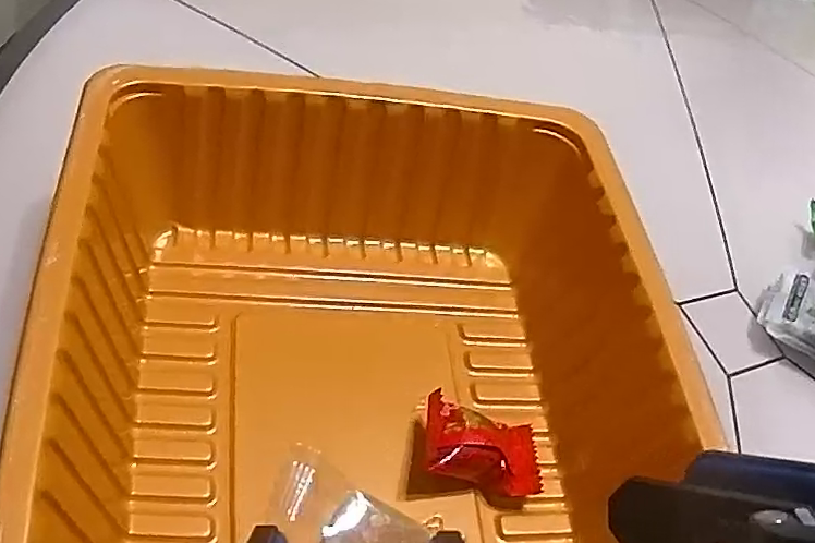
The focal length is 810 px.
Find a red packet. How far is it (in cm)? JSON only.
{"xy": [476, 449], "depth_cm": 27.8}
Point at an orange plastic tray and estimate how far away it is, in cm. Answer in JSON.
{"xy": [270, 262], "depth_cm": 34.2}
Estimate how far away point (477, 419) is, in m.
0.286
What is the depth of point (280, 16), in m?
0.477
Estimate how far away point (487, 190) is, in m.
0.350
